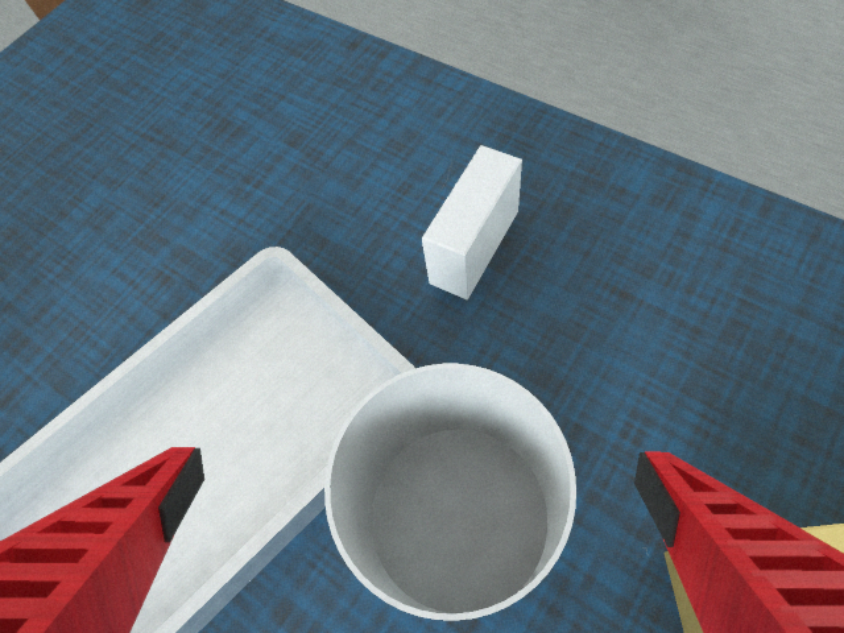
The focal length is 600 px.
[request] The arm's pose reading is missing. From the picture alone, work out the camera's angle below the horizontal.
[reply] 63°
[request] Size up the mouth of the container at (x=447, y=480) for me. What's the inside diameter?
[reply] 63 millimeters
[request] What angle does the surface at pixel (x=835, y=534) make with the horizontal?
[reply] 1°
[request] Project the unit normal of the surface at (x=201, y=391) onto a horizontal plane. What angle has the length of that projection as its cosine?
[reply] 90°
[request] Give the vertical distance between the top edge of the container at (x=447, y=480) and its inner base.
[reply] 62 millimeters
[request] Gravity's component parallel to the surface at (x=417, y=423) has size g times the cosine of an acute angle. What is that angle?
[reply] 0°
